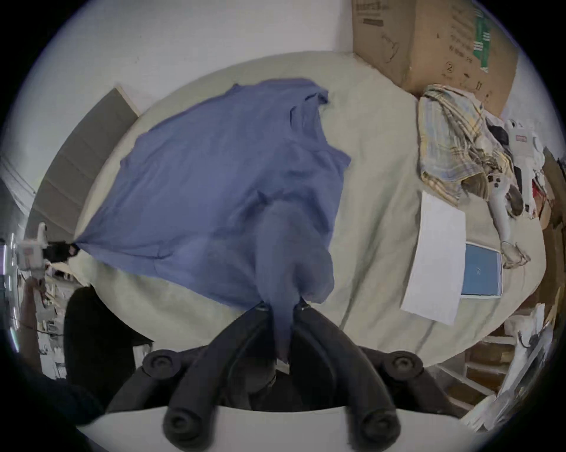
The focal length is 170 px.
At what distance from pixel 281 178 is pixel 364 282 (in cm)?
15.7

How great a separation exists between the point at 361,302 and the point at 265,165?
0.21 meters

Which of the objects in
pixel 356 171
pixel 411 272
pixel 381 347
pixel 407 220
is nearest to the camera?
pixel 381 347

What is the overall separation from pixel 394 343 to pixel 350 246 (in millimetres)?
119

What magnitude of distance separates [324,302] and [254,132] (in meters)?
0.28

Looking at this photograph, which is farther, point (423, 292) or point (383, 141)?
point (383, 141)

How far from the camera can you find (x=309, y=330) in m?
0.07

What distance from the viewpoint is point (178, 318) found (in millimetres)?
169

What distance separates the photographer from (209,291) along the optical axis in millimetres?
172

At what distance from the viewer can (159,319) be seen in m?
0.17

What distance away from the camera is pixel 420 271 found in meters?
0.14

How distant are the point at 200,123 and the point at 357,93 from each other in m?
0.36

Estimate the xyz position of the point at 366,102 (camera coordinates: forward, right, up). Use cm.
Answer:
(26.5, 18.0, 26.6)

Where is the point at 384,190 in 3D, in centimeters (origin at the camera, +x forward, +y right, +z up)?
(18.6, 12.9, 4.6)

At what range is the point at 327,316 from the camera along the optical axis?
0.483 ft

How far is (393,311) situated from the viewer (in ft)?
0.43

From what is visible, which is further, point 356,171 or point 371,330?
point 356,171

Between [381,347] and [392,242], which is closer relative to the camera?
[381,347]

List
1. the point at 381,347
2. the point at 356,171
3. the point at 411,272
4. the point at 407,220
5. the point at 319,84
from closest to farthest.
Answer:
the point at 381,347 → the point at 411,272 → the point at 407,220 → the point at 356,171 → the point at 319,84

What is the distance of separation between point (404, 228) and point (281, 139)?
0.21m

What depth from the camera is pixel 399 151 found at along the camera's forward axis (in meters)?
0.20

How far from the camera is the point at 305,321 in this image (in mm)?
73

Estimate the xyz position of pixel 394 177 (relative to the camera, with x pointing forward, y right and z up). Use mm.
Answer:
(190, 152, 66)
